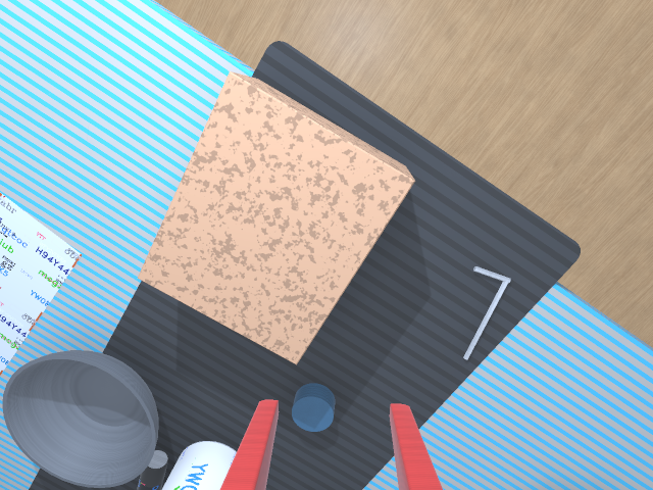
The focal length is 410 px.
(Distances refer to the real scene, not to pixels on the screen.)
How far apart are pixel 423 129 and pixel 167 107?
0.986 meters

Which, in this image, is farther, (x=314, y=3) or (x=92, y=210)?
(x=314, y=3)

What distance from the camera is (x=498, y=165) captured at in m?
1.177

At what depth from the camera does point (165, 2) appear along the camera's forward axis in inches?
44.16

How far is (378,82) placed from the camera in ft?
3.726

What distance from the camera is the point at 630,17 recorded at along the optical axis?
1.032 metres

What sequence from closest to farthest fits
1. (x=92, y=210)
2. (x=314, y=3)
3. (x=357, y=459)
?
(x=92, y=210) < (x=357, y=459) < (x=314, y=3)

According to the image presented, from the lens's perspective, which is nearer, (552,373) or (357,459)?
(552,373)

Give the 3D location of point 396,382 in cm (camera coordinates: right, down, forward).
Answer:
(5.7, 11.1, 34.0)

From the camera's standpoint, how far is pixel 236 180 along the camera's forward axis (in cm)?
23.5

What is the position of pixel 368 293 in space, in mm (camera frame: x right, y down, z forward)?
(32, 37, 317)

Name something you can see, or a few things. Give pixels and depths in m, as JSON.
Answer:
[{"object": "hex key", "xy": [491, 308], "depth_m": 0.308}, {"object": "box", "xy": [272, 217], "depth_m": 0.240}, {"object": "cap", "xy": [313, 407], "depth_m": 0.334}, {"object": "bowl", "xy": [83, 418], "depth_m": 0.375}, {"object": "battery", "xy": [151, 482], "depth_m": 0.372}]

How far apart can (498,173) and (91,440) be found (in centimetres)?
113.9

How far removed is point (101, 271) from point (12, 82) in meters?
0.149

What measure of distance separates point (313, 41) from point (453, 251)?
39.40 inches

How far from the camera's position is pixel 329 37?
3.646 feet

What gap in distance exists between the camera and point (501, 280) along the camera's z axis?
300mm

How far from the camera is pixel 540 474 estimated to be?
1.165ft
